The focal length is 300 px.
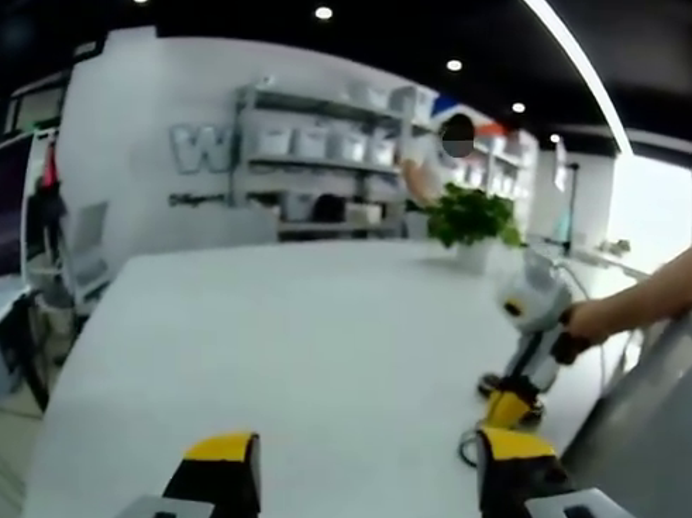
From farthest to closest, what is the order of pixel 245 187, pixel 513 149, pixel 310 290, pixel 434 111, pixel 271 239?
pixel 513 149 > pixel 434 111 > pixel 245 187 > pixel 271 239 > pixel 310 290

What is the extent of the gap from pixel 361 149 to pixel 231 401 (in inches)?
96.78

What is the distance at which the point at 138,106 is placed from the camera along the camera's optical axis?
1.920 metres

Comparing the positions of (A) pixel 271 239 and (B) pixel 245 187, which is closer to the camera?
(A) pixel 271 239

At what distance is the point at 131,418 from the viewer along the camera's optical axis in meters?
0.229

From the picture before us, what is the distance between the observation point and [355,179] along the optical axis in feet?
10.204

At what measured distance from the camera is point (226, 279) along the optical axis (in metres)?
0.731

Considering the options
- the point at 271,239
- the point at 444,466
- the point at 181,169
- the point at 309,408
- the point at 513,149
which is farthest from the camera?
the point at 513,149

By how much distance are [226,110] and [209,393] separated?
268.9 cm

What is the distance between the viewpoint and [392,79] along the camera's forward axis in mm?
2960

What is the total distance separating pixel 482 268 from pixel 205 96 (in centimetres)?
260.7

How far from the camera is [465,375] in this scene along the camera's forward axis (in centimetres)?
36.4

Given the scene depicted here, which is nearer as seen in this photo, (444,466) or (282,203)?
(444,466)

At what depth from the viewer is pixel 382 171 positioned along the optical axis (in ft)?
8.764

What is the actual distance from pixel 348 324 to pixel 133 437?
38.6 cm

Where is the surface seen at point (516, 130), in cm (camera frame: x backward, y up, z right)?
(-388.0, 212.5, 262.2)

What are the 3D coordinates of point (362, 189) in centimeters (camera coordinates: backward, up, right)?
(-315.1, 74.9, 17.5)

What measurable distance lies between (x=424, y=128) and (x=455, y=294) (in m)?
2.511

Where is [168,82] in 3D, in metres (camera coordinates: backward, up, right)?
(-1.992, 1.628, -1.582)

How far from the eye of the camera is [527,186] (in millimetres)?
4079

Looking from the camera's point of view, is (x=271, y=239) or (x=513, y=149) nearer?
(x=271, y=239)

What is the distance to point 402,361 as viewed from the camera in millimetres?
399

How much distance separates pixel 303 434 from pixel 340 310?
331mm
